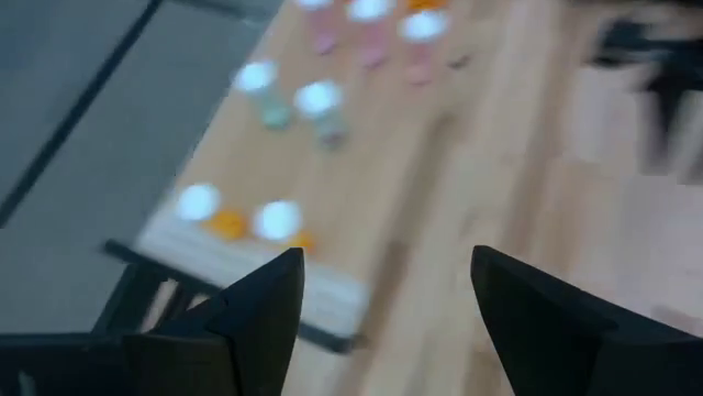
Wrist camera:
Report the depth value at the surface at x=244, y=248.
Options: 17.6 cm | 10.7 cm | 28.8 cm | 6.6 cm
28.8 cm

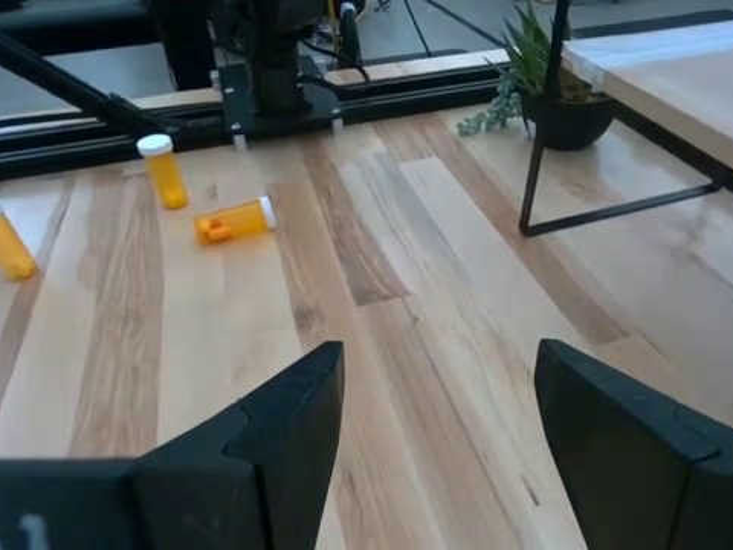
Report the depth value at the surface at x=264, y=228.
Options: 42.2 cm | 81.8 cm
42.2 cm

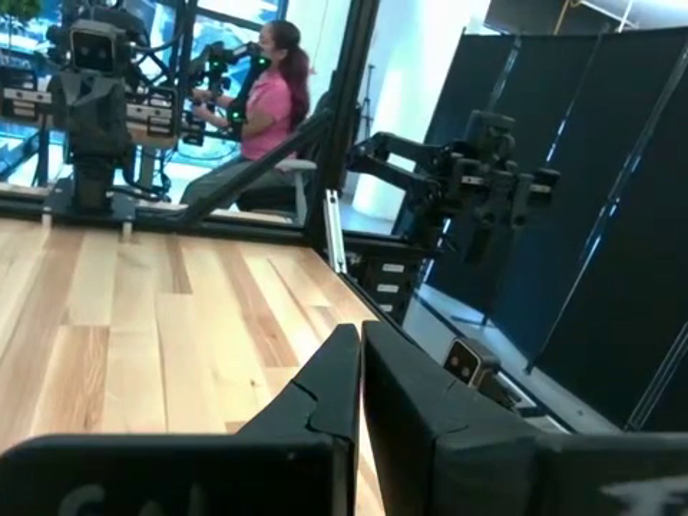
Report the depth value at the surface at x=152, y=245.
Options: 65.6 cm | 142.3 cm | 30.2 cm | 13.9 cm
65.6 cm

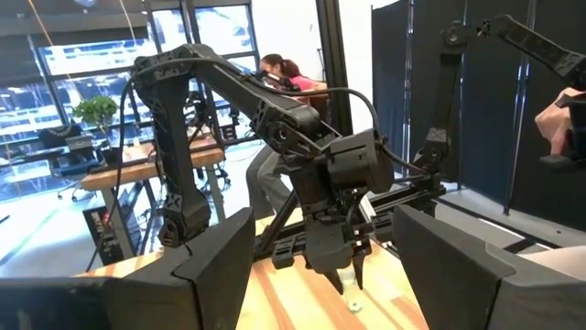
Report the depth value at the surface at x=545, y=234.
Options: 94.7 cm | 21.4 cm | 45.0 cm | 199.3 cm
199.3 cm

